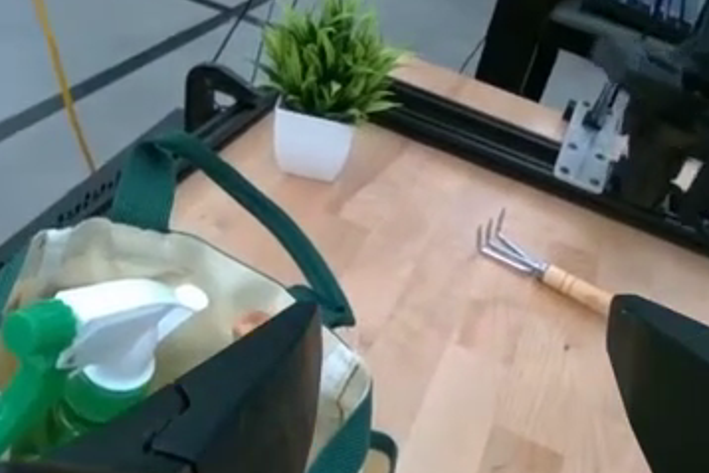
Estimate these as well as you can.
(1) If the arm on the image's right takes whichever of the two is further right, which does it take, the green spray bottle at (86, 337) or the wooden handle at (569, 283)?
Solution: the wooden handle
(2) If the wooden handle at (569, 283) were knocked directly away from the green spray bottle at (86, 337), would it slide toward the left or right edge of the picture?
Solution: right
